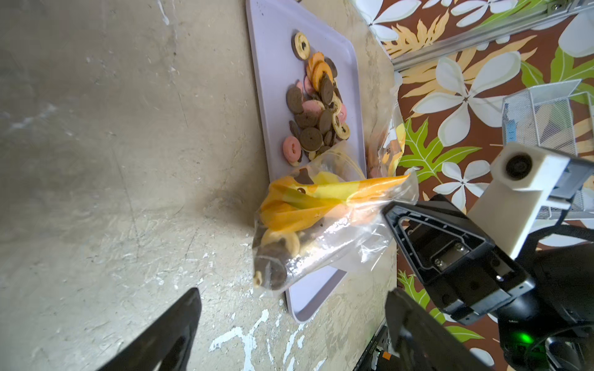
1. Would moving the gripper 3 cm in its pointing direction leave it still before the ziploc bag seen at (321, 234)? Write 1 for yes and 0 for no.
1
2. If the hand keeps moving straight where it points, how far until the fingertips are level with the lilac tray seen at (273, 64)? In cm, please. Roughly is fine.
~21 cm
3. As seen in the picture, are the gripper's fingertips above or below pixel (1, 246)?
below
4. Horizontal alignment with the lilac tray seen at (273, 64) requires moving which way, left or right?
left
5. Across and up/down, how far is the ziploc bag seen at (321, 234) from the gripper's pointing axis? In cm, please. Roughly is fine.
right 2 cm, down 2 cm
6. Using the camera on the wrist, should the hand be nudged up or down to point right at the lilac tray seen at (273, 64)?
up
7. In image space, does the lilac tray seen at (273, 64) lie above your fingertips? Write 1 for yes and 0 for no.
1
